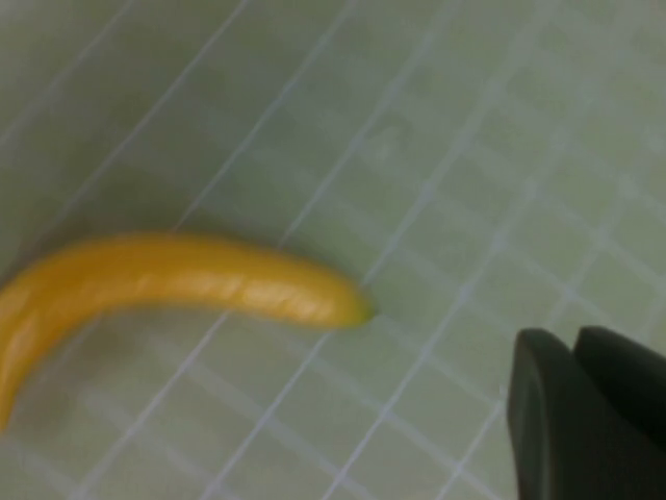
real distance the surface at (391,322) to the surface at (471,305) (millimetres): 48
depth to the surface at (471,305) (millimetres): 354
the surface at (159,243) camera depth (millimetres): 313
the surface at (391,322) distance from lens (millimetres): 344
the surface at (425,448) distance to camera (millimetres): 334
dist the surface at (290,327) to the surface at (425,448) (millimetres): 95
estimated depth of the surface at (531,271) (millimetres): 364
